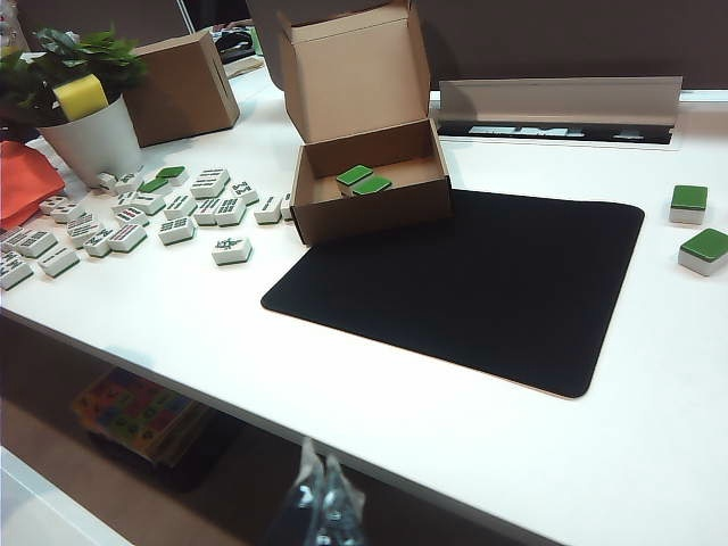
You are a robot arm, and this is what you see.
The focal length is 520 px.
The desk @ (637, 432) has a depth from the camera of 389mm.
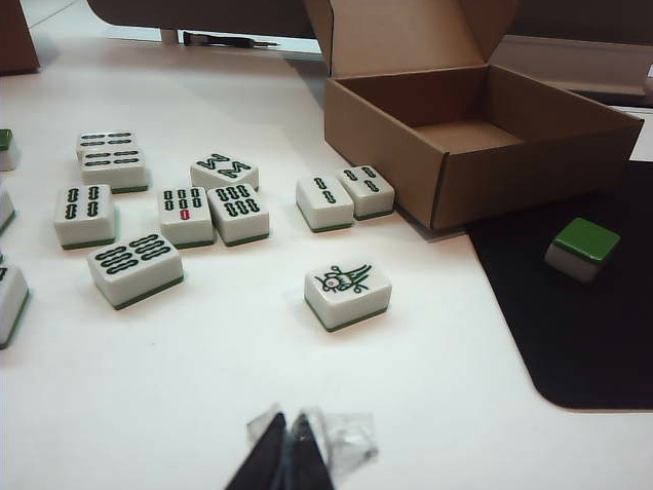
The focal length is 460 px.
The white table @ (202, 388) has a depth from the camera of 232mm.
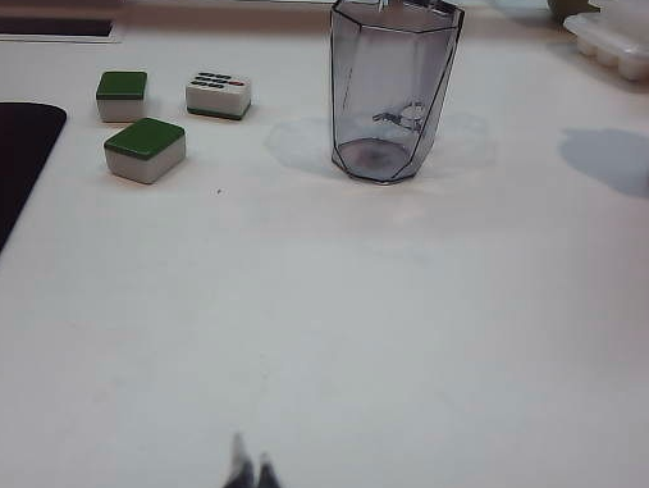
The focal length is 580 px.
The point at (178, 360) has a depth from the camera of 256mm.
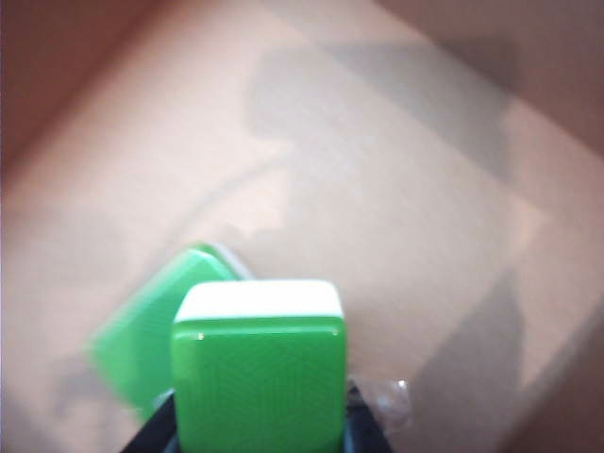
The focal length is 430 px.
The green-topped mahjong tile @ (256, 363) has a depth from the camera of 75mm.
